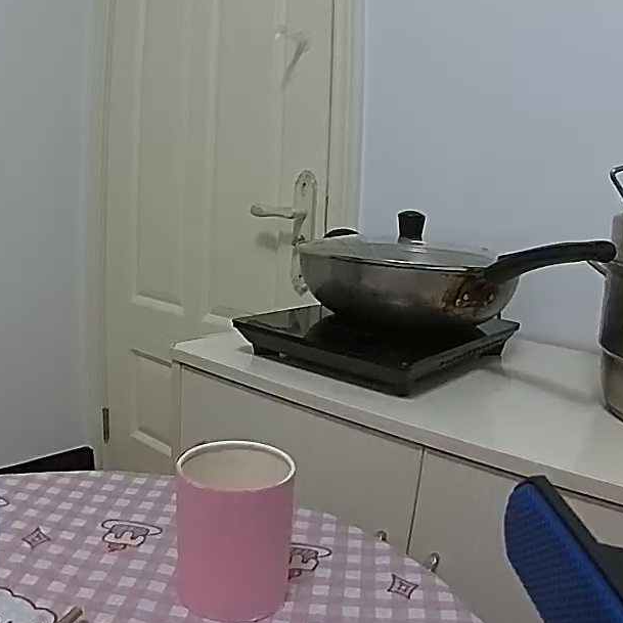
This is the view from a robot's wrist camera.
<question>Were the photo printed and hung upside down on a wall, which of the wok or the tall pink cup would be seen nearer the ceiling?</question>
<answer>the tall pink cup</answer>
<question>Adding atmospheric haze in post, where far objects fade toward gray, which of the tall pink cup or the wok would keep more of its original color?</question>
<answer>the tall pink cup</answer>
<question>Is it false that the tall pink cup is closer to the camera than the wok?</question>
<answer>no</answer>
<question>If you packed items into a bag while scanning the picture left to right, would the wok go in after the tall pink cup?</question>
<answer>yes</answer>
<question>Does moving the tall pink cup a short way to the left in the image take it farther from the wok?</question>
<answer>yes</answer>
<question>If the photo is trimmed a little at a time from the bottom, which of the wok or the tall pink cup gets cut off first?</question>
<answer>the tall pink cup</answer>
